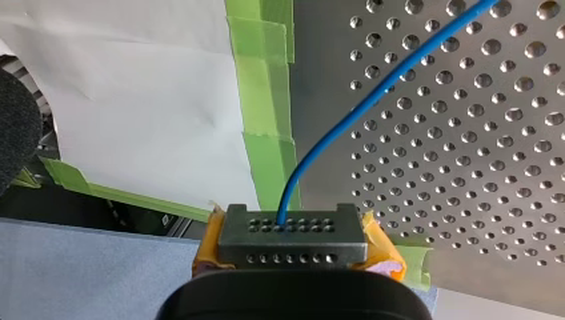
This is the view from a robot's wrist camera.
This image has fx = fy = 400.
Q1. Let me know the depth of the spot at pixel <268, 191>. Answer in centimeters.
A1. 36.8 centimeters.

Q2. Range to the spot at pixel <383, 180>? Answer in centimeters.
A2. 31.0 centimeters.

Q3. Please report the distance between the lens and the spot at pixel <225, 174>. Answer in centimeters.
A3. 37.3 centimeters.

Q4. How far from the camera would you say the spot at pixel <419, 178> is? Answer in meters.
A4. 0.292 meters.

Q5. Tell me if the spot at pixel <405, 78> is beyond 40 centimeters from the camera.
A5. No.

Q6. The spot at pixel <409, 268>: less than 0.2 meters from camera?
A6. No.

